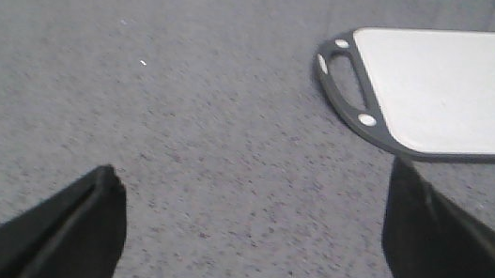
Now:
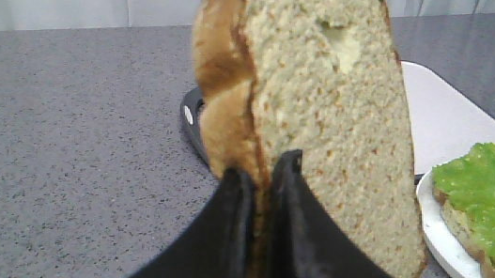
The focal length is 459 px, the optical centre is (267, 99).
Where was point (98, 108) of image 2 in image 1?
[237, 48]
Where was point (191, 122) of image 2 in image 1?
[324, 70]
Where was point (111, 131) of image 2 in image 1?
[248, 71]
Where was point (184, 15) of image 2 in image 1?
out of view
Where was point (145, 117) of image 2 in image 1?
[279, 62]
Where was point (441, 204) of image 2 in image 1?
out of view
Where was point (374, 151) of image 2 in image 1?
out of view
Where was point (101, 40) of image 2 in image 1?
out of view
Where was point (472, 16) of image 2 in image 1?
out of view
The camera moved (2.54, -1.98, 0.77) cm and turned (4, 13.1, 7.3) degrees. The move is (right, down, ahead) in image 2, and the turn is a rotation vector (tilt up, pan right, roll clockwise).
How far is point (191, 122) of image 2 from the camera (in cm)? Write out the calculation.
Same point in image 1: (324, 70)
Lens distortion: small
Corrected for the turn = (324, 70) rotated by (-4, -13.1, -7.3) degrees = (217, 102)
Disparity in x = 217 - 191 = 26 px
Pixels from centre = 217 - 267 = -50 px
Depth = (focal length * move right - pixels from centre * move ahead) / disparity = (459 * 2.54 - (-50) * 0.77) / 26 = (1165.86 - (-38.5)) / 26 = 1204.36 / 26 = 46.3 cm
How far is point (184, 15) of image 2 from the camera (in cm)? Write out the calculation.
Same point in image 1: out of view, so can't triangulate
Depth ≈ 74.1 cm
